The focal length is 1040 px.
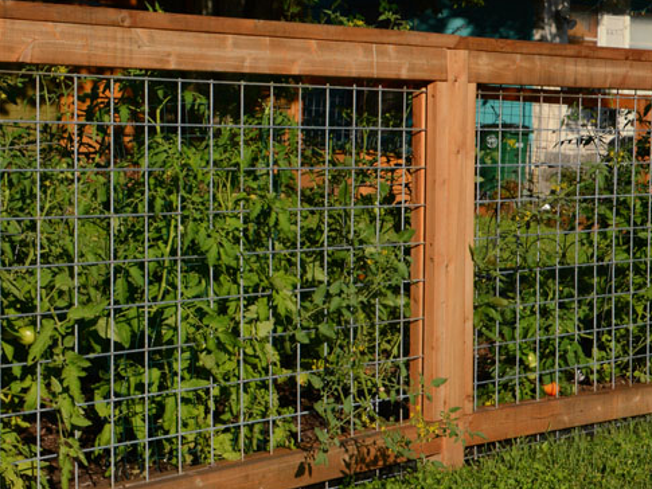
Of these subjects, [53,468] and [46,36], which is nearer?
[46,36]

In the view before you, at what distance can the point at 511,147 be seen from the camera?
4.40m

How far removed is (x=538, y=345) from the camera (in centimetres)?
437

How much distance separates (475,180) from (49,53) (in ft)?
5.66

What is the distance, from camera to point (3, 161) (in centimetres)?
336

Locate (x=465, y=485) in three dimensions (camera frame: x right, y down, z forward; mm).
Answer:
(516, 890, 3838)

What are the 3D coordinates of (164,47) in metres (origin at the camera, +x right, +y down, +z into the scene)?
(-0.50, -0.61, 3.23)

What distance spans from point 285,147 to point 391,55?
0.51 m

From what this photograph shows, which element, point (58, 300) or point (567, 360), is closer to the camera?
point (58, 300)

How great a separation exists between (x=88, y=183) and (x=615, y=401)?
2413 mm

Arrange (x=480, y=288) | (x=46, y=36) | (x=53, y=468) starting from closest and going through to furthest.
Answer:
1. (x=46, y=36)
2. (x=53, y=468)
3. (x=480, y=288)

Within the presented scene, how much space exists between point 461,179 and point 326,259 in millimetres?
665

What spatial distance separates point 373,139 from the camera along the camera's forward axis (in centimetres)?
516

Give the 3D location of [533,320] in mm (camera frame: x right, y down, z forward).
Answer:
(875, 321, 4394)

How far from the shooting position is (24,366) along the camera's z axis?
3.29 meters

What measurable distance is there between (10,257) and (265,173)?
3.34ft

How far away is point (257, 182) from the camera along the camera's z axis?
360 centimetres

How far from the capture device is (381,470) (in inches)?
157

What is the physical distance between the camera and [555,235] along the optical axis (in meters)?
4.48

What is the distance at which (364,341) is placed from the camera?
383cm

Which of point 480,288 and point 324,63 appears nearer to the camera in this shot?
point 324,63

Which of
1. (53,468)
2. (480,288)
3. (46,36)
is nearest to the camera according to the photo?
(46,36)

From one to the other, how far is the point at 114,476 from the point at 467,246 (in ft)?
5.11
